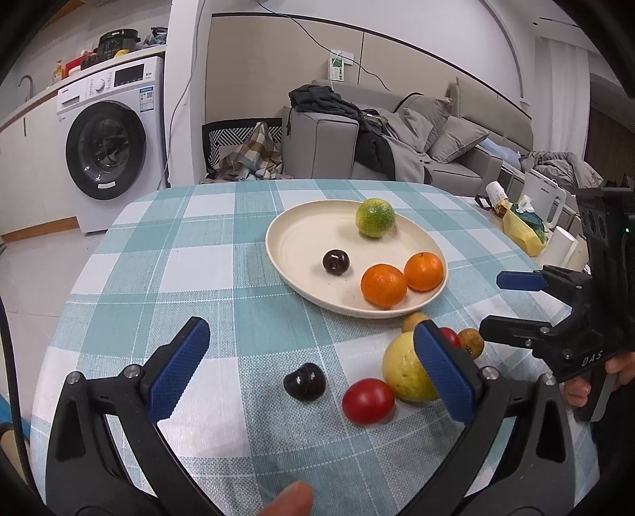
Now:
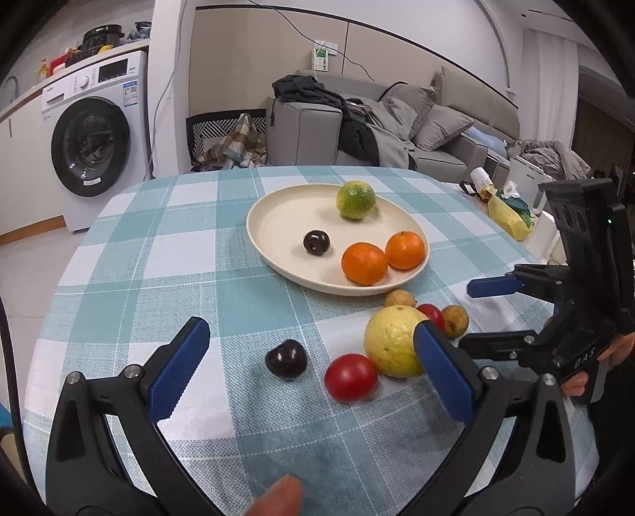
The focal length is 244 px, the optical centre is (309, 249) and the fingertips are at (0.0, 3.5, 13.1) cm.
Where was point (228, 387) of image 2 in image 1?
[245, 407]
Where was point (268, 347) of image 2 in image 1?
[285, 369]
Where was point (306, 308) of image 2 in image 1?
[325, 330]
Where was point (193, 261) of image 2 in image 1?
[209, 277]
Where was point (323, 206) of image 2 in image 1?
[342, 223]
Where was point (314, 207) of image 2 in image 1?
[333, 224]
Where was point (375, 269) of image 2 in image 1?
[394, 292]
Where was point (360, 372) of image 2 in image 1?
[377, 396]
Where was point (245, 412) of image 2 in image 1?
[261, 433]
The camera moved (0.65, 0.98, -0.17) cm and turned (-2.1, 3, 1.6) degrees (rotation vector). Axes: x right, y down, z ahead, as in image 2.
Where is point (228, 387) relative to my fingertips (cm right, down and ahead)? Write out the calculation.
In image 1: (245, 407)
Lens distortion: too large to triangulate
Estimated depth ~ 13.1 cm
Right of the camera ~ -5.1 cm
Down from the camera ~ 8.8 cm
From the fingertips = (right, down, depth) - fingertips = (-5.1, 8.8, 13.1) - (0.0, 3.5, 13.1) = (-5.1, 5.3, 0.0) cm
Would the fingertips close on that exact spot? no
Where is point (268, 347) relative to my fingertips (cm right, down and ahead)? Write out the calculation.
In image 1: (285, 369)
Lens distortion: too large to triangulate
Estimated depth ~ 15.9 cm
Right of the camera ~ -2.9 cm
Down from the camera ~ 6.9 cm
From the fingertips = (right, down, depth) - fingertips = (-2.9, 6.9, 15.9) - (0.0, 3.5, 13.1) = (-2.9, 3.4, 2.8) cm
Would the fingertips close on that exact spot? no
